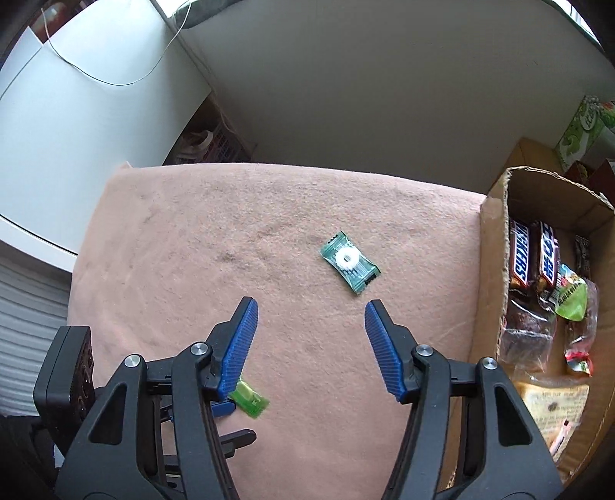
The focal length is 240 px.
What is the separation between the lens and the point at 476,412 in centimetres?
4.8

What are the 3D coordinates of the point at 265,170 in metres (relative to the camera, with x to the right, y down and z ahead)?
(-0.046, -0.078, 0.243)

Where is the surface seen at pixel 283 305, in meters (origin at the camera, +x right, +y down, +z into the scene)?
(-0.020, 0.051, 0.189)

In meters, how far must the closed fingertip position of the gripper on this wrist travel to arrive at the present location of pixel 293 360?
0.072

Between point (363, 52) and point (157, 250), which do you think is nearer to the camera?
point (157, 250)

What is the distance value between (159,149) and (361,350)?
65.5 centimetres

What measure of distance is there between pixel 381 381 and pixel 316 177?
0.618 ft

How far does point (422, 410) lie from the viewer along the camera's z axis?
4.8 cm

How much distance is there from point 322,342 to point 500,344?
12.7 centimetres

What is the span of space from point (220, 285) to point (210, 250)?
4.1 centimetres

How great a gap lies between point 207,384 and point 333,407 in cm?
13.0

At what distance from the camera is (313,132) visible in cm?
73.9

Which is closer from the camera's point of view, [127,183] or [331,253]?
[331,253]

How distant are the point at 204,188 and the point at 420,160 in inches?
28.10

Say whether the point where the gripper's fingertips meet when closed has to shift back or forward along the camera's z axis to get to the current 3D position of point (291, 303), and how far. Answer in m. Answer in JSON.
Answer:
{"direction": "forward", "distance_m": 0.059}

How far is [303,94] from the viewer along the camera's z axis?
58.5 centimetres

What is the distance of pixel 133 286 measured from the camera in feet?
0.798

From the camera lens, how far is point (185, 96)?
1.748ft

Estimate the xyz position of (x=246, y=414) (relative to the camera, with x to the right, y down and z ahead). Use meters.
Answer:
(-0.054, 0.150, 0.162)

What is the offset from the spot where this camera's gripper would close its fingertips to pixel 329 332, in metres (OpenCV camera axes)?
(0.015, 0.032, 0.043)

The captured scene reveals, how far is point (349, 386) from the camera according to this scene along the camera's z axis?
0.505 feet

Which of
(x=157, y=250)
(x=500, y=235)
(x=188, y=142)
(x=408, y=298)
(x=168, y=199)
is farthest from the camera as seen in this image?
(x=188, y=142)

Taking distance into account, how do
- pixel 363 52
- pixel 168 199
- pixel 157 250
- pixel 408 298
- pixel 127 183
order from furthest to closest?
1. pixel 363 52
2. pixel 127 183
3. pixel 168 199
4. pixel 157 250
5. pixel 408 298

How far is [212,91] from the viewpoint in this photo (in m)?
0.621

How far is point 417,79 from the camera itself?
0.433 metres

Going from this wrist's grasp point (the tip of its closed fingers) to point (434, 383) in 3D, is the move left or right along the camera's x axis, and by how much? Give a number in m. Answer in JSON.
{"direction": "right", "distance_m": 0.038}

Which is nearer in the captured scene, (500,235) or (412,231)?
(500,235)
